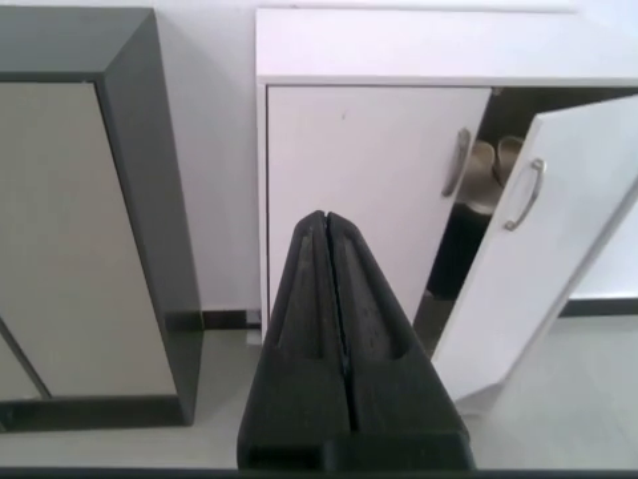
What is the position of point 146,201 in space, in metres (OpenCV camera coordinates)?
(-0.277, -0.061, 0.690)

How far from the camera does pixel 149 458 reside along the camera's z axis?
1045 millimetres

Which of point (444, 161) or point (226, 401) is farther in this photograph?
point (226, 401)

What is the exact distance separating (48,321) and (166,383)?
288mm

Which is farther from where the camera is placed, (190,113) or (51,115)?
(190,113)

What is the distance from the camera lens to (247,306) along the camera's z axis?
129.2 centimetres

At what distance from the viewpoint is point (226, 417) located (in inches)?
44.97

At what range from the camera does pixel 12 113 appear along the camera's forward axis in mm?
514

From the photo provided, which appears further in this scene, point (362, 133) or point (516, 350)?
point (516, 350)

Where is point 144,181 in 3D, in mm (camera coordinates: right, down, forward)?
(-274, -90, 672)

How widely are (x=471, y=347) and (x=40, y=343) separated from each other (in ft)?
2.88

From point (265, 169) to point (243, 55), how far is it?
0.34m

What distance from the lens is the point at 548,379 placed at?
128.7 centimetres

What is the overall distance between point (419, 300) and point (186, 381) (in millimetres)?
587

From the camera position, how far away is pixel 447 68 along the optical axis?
574 millimetres

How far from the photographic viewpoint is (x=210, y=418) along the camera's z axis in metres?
1.14

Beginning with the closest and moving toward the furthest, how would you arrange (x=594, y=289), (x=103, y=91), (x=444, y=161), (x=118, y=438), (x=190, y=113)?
(x=103, y=91) < (x=444, y=161) < (x=190, y=113) < (x=118, y=438) < (x=594, y=289)

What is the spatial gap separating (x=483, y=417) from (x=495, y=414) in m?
0.03

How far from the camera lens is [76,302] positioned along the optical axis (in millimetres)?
745

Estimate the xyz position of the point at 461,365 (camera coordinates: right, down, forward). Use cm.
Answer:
(31.8, 28.2, 100.2)

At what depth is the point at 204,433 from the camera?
1108mm

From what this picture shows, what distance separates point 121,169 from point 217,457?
803 mm

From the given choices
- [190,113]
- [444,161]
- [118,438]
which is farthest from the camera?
[118,438]
